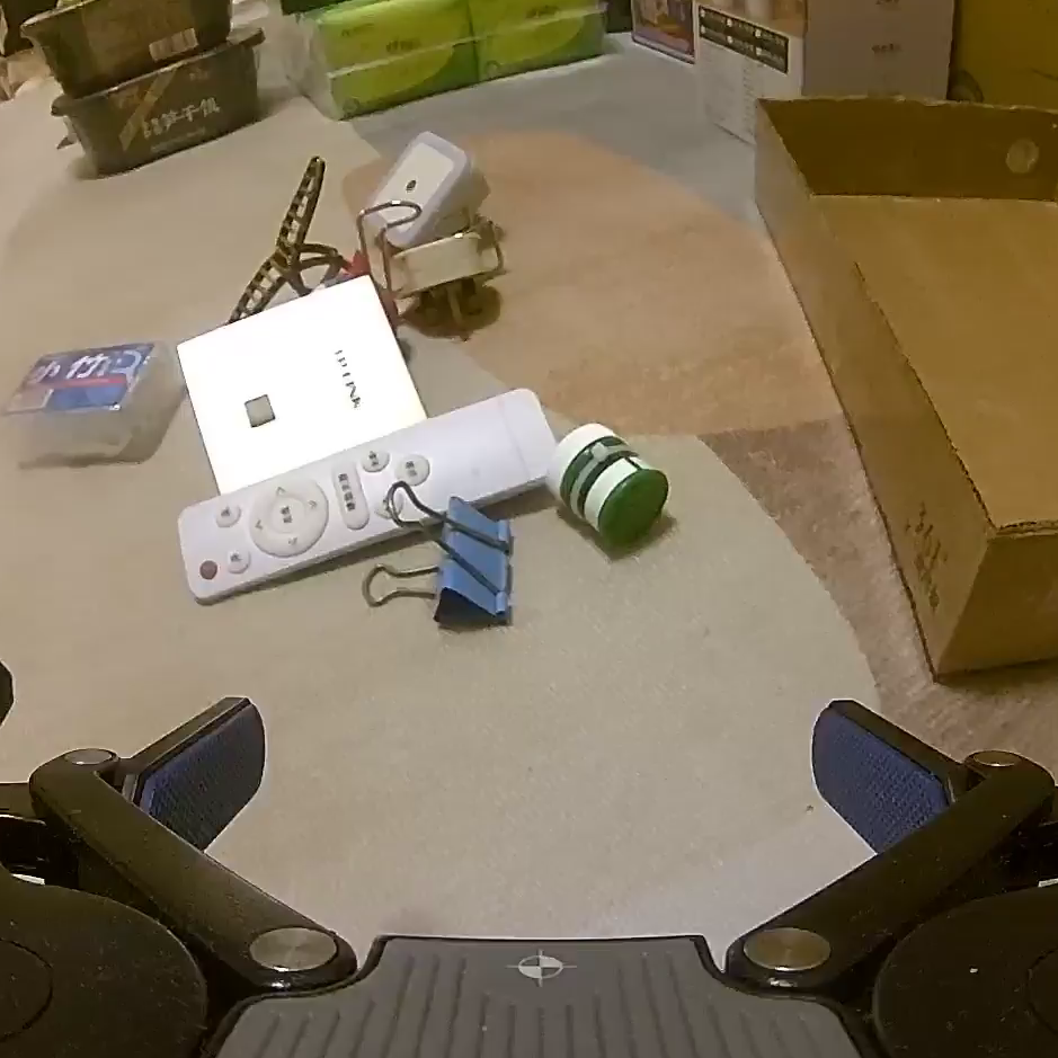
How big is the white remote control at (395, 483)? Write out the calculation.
Real span ≈ 14.4 cm
Endpoints: (184, 559), (550, 428)
Apparent span = √((550 − 184)² + (559 − 428)²) = 389 px
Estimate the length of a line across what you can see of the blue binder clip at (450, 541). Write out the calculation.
Real span ≈ 4.0 cm
Endpoints: (433, 611), (461, 499)
Apparent span = √((461 − 433)² + (611 − 499)²) = 115 px
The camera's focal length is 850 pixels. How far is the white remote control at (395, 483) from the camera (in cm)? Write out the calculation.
Distance from the camera = focal length × real span / apparent span = 850 × 14.4 / 389 = 31.5 cm
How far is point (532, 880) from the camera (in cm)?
21.1
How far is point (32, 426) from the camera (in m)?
0.34
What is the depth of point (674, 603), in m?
0.27
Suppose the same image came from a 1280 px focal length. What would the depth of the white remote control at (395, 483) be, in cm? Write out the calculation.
Distance from the camera = focal length × real span / apparent span = 1280 × 14.4 / 389 = 47.4 cm
